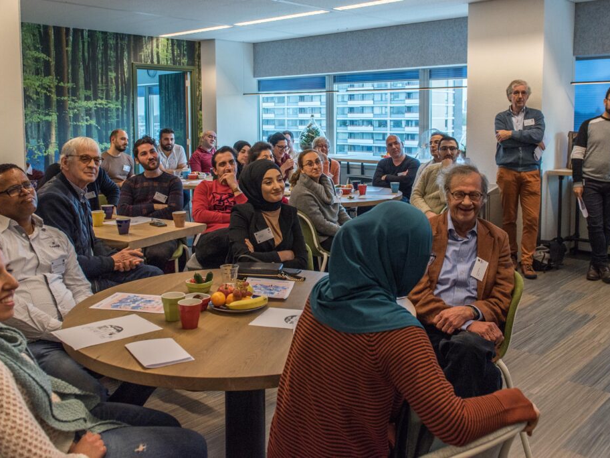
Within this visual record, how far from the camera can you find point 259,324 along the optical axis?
2226 mm

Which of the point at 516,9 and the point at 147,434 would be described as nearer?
the point at 147,434

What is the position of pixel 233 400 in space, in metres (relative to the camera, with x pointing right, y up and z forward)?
(-0.26, -0.62, 2.28)

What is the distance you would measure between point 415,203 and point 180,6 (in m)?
3.65

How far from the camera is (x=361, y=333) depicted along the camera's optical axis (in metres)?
1.48

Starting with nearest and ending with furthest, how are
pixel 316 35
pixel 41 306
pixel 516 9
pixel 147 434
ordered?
pixel 147 434
pixel 41 306
pixel 516 9
pixel 316 35

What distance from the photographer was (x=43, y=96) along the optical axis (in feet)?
28.7

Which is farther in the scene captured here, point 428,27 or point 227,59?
point 227,59

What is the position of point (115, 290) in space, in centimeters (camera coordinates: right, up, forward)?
(-79, -26, 264)

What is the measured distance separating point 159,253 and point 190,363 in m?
2.87

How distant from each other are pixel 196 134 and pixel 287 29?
253 cm

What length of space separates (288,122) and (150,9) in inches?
160

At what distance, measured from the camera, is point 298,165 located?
16.4ft

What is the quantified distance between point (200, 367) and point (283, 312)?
21.9 inches

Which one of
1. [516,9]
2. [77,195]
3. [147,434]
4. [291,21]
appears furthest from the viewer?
[291,21]

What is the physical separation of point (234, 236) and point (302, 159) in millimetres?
1577

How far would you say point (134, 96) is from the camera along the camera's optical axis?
9.75 meters

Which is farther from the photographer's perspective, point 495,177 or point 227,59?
point 227,59

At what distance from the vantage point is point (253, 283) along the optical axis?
2726mm

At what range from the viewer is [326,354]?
5.04 ft

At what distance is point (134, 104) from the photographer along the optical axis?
9776 mm

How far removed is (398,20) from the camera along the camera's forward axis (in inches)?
331

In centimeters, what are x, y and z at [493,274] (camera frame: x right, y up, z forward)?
(80, -19, 268)
